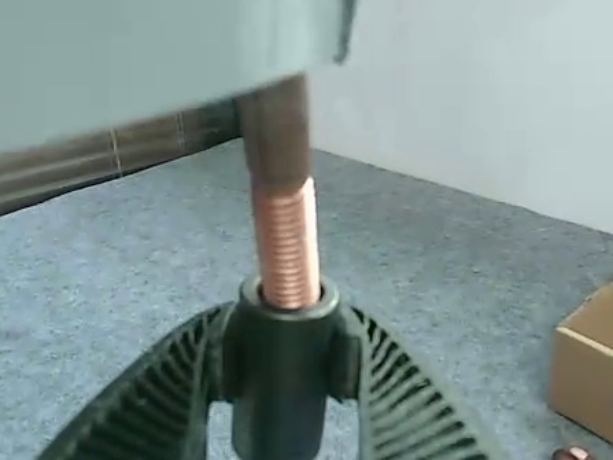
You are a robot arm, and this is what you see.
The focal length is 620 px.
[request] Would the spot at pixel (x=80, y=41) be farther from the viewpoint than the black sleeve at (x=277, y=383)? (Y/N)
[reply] N.
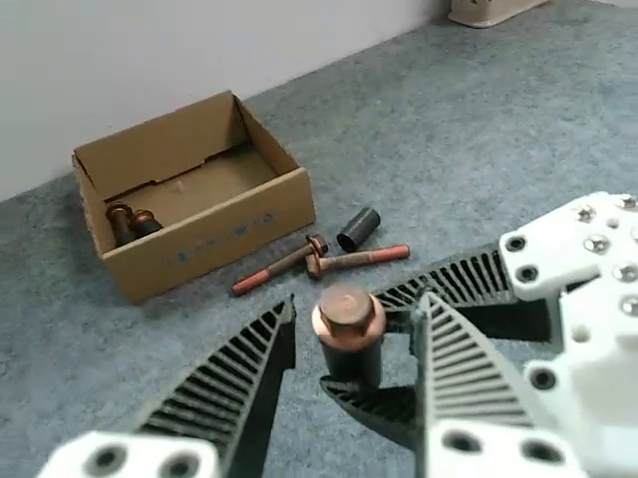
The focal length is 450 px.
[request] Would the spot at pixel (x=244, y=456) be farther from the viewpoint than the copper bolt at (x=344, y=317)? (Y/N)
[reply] N.
